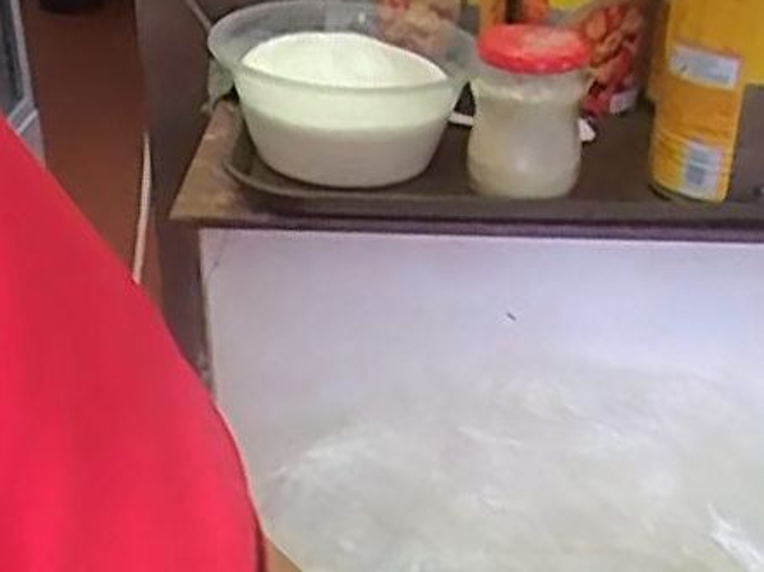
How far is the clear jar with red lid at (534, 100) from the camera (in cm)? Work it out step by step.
Edge pixels: (527, 24), (527, 199)
True size ≈ 10.3 cm
Apparent size = 199 - 24 = 175 px
Focal length ≈ 1110 px
Depth = focal length * true size / apparent size = 1110 * 10.3 / 175 = 65.3 cm
